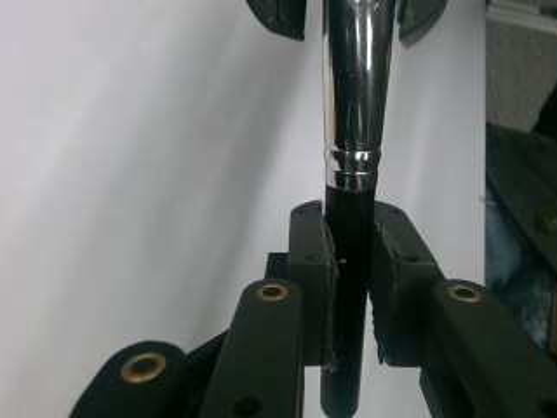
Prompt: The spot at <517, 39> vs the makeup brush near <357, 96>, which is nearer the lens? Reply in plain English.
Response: Comparing how far the spot at <517, 39> and the makeup brush near <357, 96> are from the camera, the nearer is the makeup brush near <357, 96>.

